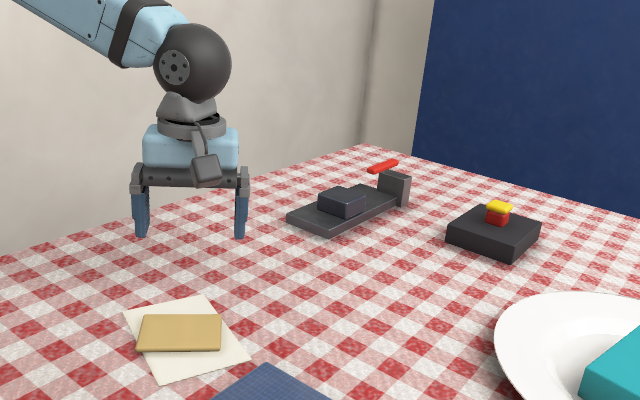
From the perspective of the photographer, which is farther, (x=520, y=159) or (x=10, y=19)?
(x=520, y=159)

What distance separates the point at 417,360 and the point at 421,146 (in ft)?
5.113

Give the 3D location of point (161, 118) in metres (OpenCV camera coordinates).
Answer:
(-0.161, -0.083, 0.592)

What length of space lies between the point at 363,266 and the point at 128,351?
31.8 centimetres

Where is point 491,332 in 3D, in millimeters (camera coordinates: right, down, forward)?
(188, 145, 638)

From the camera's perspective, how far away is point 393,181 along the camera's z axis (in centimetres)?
95.0

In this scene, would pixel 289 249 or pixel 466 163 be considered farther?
pixel 466 163

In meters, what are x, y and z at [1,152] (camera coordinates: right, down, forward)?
(-0.678, -0.101, 1.239)

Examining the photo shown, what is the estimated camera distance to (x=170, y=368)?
1.746ft

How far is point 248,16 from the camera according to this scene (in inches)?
67.11

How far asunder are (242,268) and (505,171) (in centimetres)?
139.4

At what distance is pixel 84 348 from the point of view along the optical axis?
55.1cm

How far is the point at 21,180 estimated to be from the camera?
1.292m

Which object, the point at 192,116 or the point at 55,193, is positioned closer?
the point at 192,116

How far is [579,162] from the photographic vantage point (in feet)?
5.791

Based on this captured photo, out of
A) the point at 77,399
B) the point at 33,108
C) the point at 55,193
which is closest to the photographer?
the point at 77,399

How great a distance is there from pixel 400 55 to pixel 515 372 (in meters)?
1.810

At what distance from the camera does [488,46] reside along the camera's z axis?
184.5cm

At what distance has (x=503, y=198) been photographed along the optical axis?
41.25 inches

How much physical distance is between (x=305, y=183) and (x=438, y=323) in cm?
44.8

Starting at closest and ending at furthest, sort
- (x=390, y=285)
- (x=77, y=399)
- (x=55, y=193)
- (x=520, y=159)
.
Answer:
(x=77, y=399) → (x=390, y=285) → (x=55, y=193) → (x=520, y=159)

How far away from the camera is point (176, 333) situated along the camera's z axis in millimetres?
573

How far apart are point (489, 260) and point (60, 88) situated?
1.013 metres
